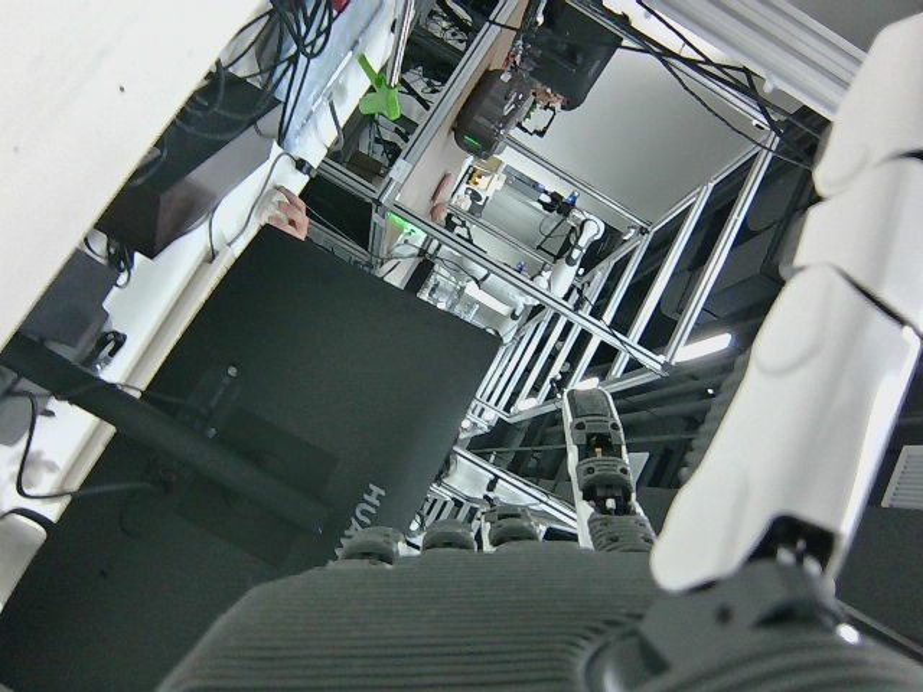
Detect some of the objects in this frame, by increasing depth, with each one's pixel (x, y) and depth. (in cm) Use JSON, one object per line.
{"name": "ceiling light", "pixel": [848, 633], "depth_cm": 6.9}
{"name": "green plastic clamp", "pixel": [382, 98], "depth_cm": 115.9}

